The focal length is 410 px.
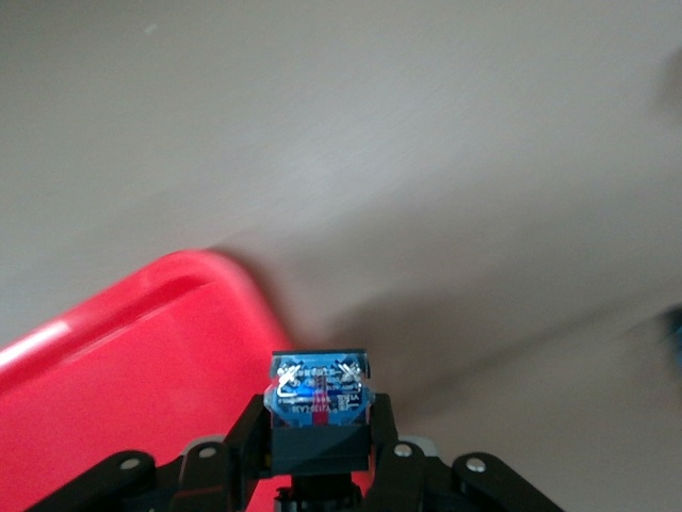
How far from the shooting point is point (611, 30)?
218 millimetres

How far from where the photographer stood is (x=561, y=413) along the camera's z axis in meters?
0.250

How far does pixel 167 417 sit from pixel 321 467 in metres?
0.181

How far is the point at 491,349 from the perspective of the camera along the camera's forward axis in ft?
0.813

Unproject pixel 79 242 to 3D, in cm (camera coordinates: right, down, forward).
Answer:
(-16.7, -1.1, 25.8)

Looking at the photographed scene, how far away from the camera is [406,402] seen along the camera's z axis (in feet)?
0.842

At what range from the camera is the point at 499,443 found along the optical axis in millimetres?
256

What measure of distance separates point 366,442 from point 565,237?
174 mm

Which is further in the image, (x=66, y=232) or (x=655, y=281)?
(x=66, y=232)

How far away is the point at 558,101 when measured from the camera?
225 millimetres

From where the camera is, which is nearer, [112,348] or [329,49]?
[329,49]

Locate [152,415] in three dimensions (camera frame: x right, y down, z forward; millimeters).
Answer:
(-125, 101, 268)

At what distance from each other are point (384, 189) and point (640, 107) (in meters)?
0.146

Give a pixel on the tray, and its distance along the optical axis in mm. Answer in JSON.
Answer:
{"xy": [106, 405], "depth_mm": 270}

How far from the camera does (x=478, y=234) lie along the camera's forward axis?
0.239 metres

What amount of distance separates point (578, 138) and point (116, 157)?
0.269 meters

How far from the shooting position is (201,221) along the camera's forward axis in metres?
0.250
